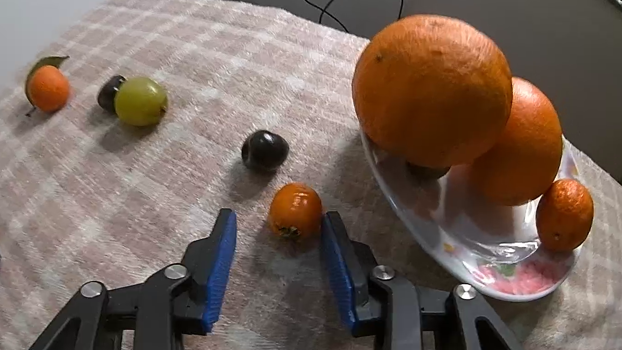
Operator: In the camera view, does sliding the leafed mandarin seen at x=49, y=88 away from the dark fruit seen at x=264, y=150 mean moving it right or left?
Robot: left
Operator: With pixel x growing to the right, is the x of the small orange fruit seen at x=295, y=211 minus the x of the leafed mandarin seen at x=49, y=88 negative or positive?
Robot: positive
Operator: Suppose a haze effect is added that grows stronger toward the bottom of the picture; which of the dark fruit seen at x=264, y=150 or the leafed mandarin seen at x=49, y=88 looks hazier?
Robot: the dark fruit
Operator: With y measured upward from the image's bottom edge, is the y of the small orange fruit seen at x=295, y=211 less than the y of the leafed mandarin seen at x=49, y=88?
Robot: yes
